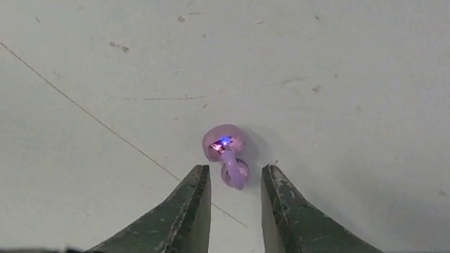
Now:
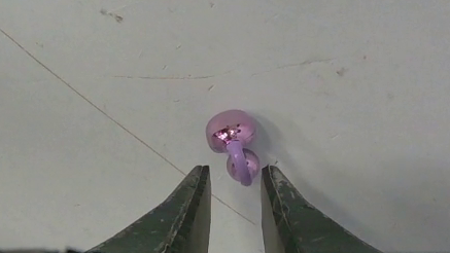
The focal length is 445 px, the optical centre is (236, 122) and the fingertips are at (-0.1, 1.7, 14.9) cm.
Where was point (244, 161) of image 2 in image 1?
[237, 168]
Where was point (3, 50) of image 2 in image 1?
[25, 79]
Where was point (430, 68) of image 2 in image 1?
[393, 83]
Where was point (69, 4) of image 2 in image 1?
[82, 38]
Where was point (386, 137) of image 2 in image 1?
[359, 144]
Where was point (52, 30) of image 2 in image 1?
[67, 61]
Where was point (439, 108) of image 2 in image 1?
[403, 118]
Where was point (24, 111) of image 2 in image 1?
[41, 132]
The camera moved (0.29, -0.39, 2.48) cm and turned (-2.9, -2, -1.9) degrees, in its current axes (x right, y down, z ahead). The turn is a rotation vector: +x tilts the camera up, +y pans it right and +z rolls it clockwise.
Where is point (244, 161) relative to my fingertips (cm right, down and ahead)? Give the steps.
Same point in image 1: (237, 168)
Lens distortion: small
Corrected for the turn = (237, 168) rotated by (2.9, 2, 1.9) degrees = (251, 146)
Disparity in y = 146 - 161 = -15 px
Pixels from centre = 146 - 122 = 24 px
Depth = (focal length * move down - pixels from centre * move ahead) / disparity = (445 * (-0.39) - 24 * 2.48) / (-15) = (-173.55 - 59.52) / (-15) = -233.07 / (-15) = 15.5 cm
Right of the camera = (x - centre x) * depth / focal length = (244 - 236) * 15.5 / 445 = 0.3 cm
Down from the camera = (y - centre y) * depth / focal length = (161 - 122) * 15.5 / 445 = 1.4 cm
Offset = (right, down, depth) - fingertips = (0.3, 1.4, 15.5) - (-0.1, 1.7, 14.9) = (0.4, -0.3, 0.6) cm
Is that point where the fingertips would close? maybe
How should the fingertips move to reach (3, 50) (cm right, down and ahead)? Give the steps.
Same point in image 1: (25, 79)
Lens distortion: small
Corrected for the turn = (25, 79) rotated by (2.9, 2, 1.9) degrees = (44, 50)
Disparity in x = 44 - 3 = 41 px
Pixels from centre = 44 - 236 = -192 px
Depth = (focal length * move right - pixels from centre * move ahead) / disparity = (445 * 0.29 - (-192) * 2.48) / 41 = (129.05 - (-476.16)) / 41 = 605.21 / 41 = 14.8 cm
Right of the camera = (x - centre x) * depth / focal length = (3 - 236) * 14.8 / 445 = -7.7 cm
Down from the camera = (y - centre y) * depth / focal length = (50 - 122) * 14.8 / 445 = -2.4 cm
Offset = (right, down, depth) - fingertips = (-7.7, -2.4, 14.8) - (-0.1, 1.7, 14.9) = (-7.6, -4.1, -0.1) cm
Is that point where the fingertips would close? no
